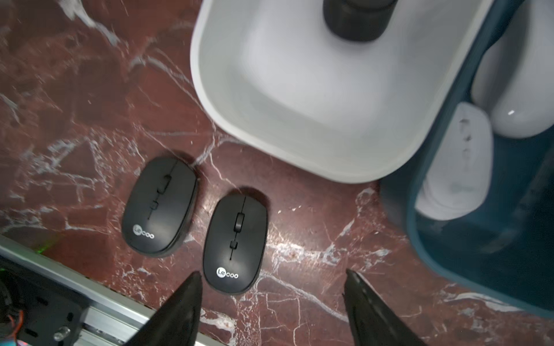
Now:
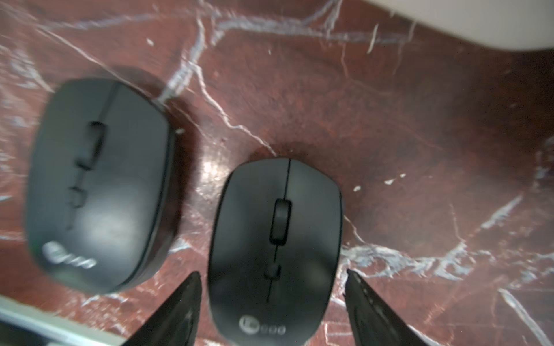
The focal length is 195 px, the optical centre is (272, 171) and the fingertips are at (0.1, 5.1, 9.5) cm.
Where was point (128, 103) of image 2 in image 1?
[180, 167]
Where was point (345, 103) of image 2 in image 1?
[272, 173]
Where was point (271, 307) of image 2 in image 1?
[232, 262]
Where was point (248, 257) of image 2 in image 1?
[223, 237]
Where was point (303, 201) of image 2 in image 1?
[250, 214]
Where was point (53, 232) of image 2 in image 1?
[140, 220]
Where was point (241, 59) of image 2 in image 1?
[229, 152]
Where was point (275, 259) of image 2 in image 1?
[235, 239]
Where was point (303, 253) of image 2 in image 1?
[248, 237]
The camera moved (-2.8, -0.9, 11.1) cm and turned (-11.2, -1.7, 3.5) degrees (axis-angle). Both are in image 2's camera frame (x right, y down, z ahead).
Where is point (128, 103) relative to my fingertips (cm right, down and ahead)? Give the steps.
Same point in image 1: (180, 167)
Lens distortion: small
Corrected for the turn = (180, 167) rotated by (11.2, 1.7, -3.5) degrees = (184, 134)
Parallax in x = 184 − 128 = 56 px
Pixels from centre = 184 − 272 = -88 px
Depth = (focal length × move right − pixels from centre × move ahead) ÷ parallax = (195 × (-2.8) − (-88) × 11.1) ÷ 56 = (-546 − (-976.8)) ÷ 56 = 430.8 ÷ 56 = 7.7 cm
Right of the camera ≈ -5.7 cm
Down from the camera ≈ -2.5 cm
From the fingertips = (right, down, depth) − fingertips = (-5.7, -2.5, 7.7) − (0.1, 5.1, 9.5) = (-5.8, -7.6, -1.8) cm
Between the fingers? no
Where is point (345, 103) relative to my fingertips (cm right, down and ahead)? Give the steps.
Same point in image 1: (272, 173)
Lens distortion: small
Corrected for the turn = (272, 173) rotated by (11.2, 1.7, -3.5) degrees = (277, 134)
Parallax in x = 277 − 345 = -68 px
Pixels from centre = 277 − 272 = 5 px
Depth = (focal length × move right − pixels from centre × move ahead) ÷ parallax = (195 × (-2.8) − 5 × 11.1) ÷ (-68) = (-546 − 55.5) ÷ (-68) = -601.5 ÷ (-68) = 8.8 cm
Right of the camera ≈ 3.3 cm
Down from the camera ≈ -2.9 cm
From the fingertips = (right, down, depth) − fingertips = (3.3, -2.9, 8.8) − (0.1, 5.1, 9.5) = (3.2, -8.0, -0.7) cm
Between the fingers? no
